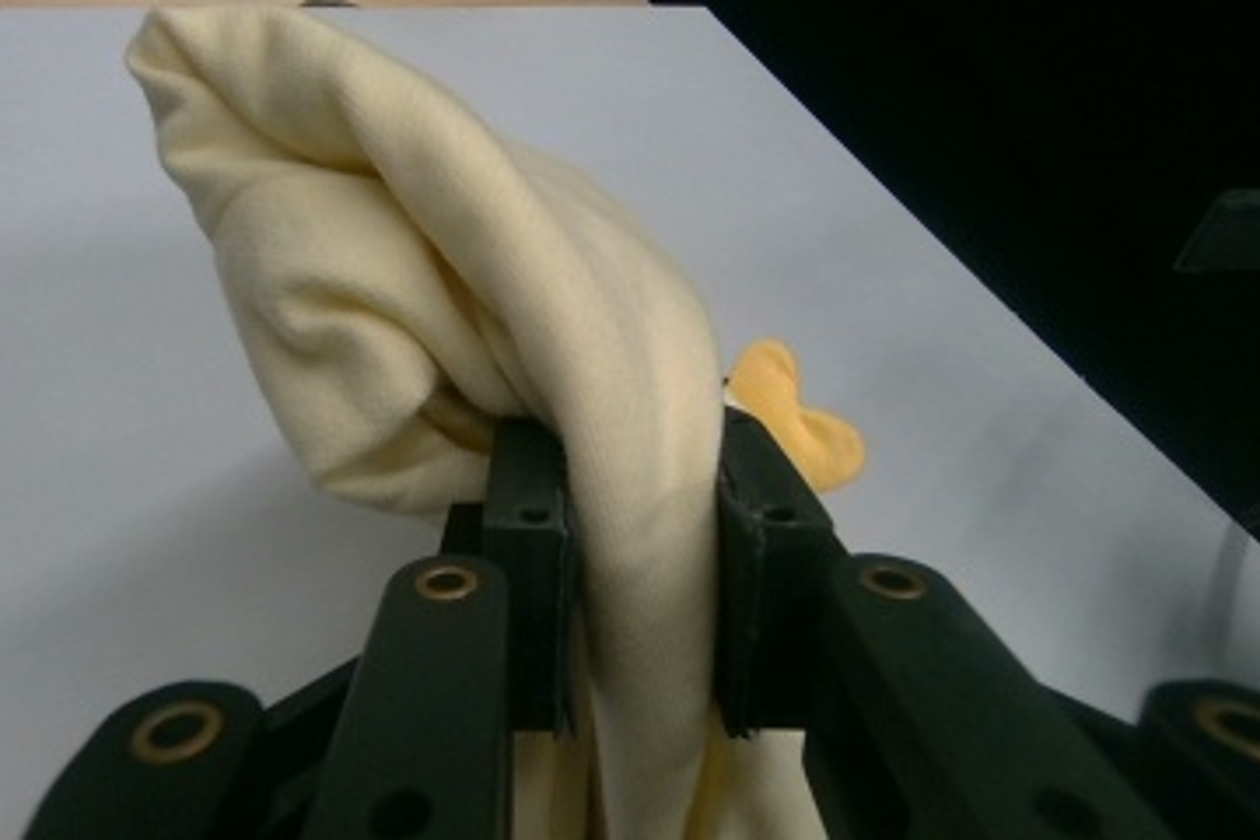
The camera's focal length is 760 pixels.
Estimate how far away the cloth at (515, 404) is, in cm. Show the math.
Actual size ≈ 5.2 cm
Endpoints: (351, 500), (696, 300)
Size in pixels = sqrt((696 - 351)^2 + (500 - 300)^2) = 399 px
Depth = focal length * actual size / size in pixels = 760 * 5.2 / 399 = 9.9 cm
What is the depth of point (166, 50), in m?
0.09
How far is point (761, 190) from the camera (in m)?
0.38
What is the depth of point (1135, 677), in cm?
28.8
